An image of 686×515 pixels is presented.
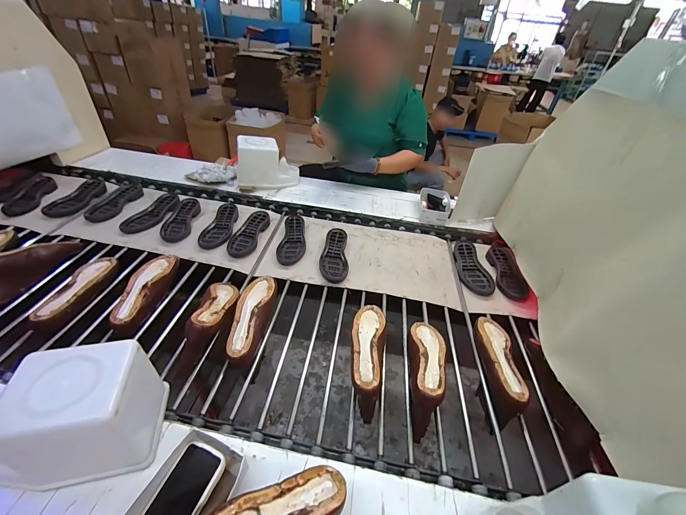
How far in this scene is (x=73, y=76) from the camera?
131.9 cm

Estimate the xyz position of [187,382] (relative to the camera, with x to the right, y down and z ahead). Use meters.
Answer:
(-0.328, 0.263, 0.633)

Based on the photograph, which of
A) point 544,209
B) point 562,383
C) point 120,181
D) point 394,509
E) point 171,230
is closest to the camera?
point 394,509

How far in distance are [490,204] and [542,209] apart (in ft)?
0.97

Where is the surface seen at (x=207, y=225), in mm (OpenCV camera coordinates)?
(-484, -116, 1070)

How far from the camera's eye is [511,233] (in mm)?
1015

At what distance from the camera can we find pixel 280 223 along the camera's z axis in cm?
114.5

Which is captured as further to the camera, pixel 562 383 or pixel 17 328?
pixel 17 328

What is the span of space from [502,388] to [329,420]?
0.41 m

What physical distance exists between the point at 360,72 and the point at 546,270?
3.396ft

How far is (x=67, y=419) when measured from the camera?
37.9cm

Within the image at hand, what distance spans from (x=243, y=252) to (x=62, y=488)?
645 mm

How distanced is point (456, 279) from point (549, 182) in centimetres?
38.8

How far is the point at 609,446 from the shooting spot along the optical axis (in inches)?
19.92

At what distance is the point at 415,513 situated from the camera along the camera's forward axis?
460mm

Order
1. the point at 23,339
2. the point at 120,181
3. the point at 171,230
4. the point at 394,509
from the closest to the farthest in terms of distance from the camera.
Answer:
1. the point at 394,509
2. the point at 23,339
3. the point at 171,230
4. the point at 120,181

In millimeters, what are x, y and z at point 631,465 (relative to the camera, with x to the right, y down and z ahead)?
(453, 326, 469)

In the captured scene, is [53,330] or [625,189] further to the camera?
[53,330]

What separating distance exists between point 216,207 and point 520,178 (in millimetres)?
1137

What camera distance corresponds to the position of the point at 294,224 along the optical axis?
1.09 m

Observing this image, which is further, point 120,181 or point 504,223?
point 120,181

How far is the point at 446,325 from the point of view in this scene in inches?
32.24

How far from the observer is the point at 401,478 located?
498 millimetres
